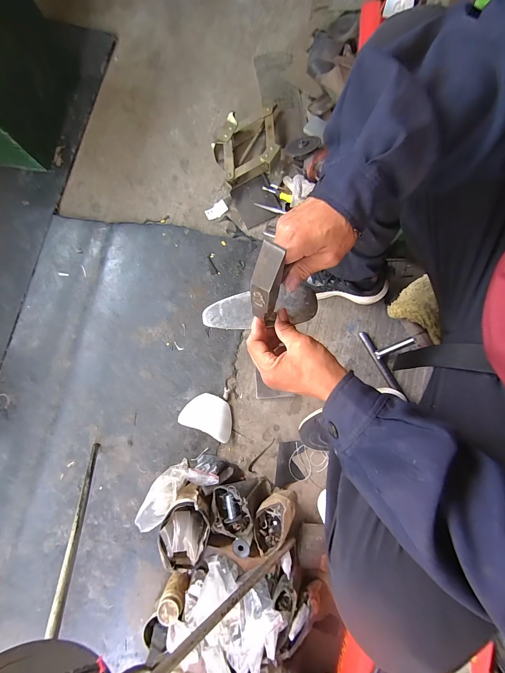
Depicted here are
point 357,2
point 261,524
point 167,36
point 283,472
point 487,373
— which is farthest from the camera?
point 167,36

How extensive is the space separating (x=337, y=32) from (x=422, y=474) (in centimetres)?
101.9

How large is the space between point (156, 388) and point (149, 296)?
0.807ft

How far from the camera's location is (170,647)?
507 millimetres

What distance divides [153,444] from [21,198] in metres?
0.77

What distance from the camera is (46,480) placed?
66.6 centimetres

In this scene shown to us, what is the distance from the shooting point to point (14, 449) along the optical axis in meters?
0.68

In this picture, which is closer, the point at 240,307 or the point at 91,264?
the point at 240,307

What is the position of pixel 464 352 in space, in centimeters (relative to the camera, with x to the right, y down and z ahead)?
(25.2, 1.9, 32.8)

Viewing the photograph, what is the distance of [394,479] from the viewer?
24.7 centimetres

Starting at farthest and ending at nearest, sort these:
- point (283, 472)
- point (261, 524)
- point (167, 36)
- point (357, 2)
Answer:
point (167, 36)
point (357, 2)
point (283, 472)
point (261, 524)

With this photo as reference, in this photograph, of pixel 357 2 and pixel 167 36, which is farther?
pixel 167 36

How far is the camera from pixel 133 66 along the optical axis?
0.81m

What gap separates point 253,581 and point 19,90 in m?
1.17

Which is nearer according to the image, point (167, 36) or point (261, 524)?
point (261, 524)

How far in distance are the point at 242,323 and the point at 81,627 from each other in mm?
774

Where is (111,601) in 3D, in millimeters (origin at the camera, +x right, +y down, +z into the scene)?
(-312, 588, 610)

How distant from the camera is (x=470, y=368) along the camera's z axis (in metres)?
0.32

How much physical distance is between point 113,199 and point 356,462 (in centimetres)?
91.2

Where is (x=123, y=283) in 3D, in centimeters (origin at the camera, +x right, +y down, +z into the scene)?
(-35.1, -14.4, 75.2)

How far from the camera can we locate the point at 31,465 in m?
0.67

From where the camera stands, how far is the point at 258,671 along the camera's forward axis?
0.47 metres

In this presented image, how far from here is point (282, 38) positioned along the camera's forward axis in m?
0.78
